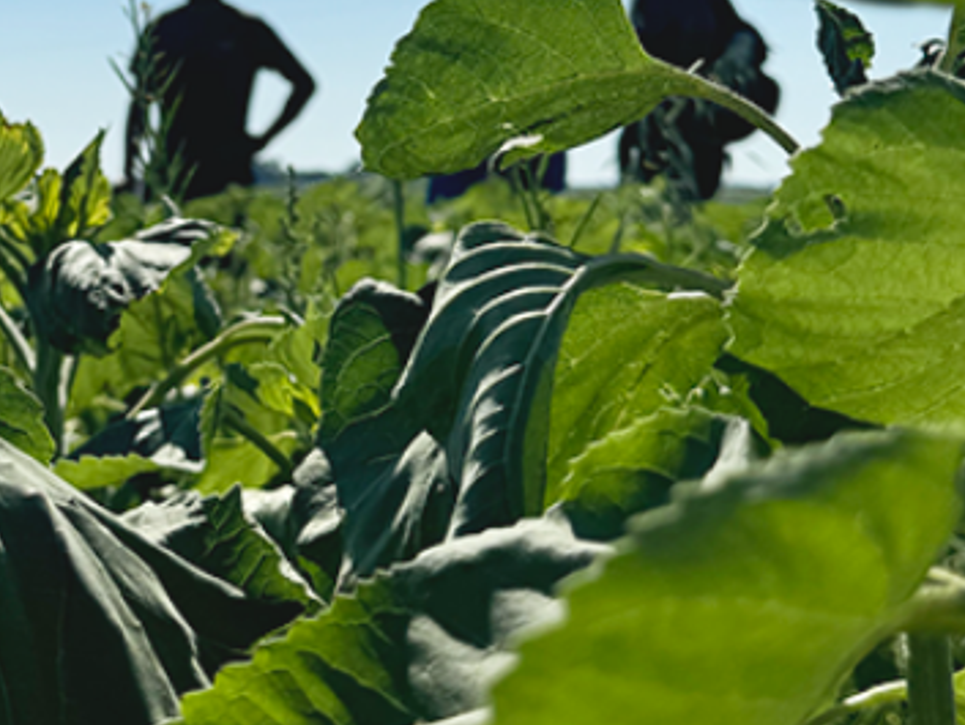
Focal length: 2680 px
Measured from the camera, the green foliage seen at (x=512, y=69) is 136.0 cm away.
